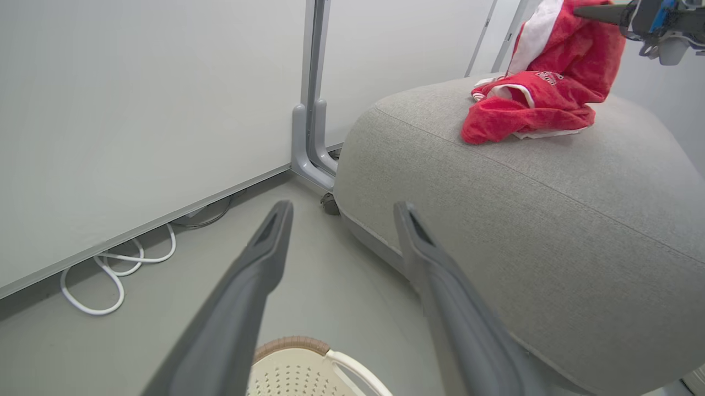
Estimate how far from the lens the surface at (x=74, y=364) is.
36.8 cm.
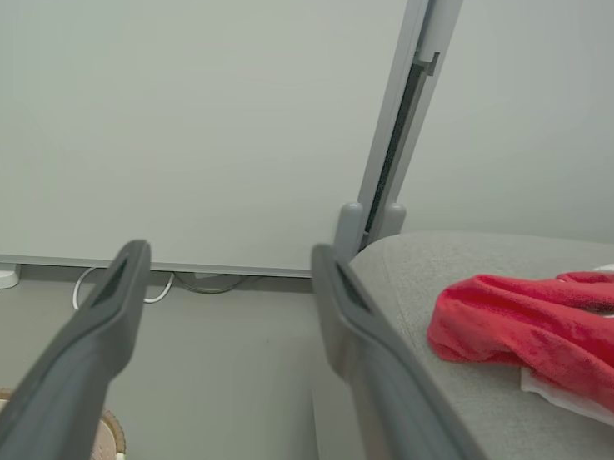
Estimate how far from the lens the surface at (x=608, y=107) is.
71.5 cm.
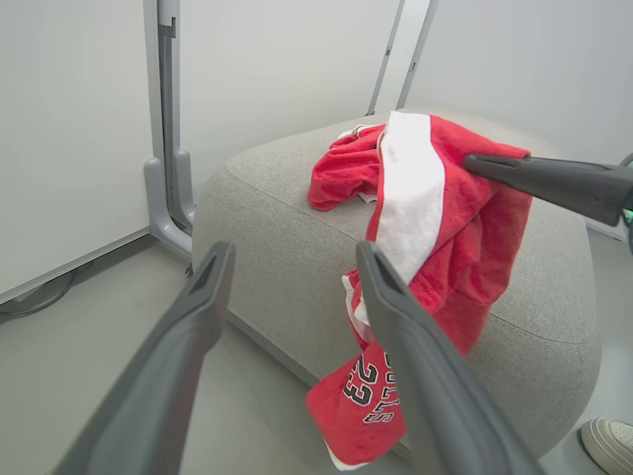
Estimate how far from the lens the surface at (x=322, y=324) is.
41.3 cm.
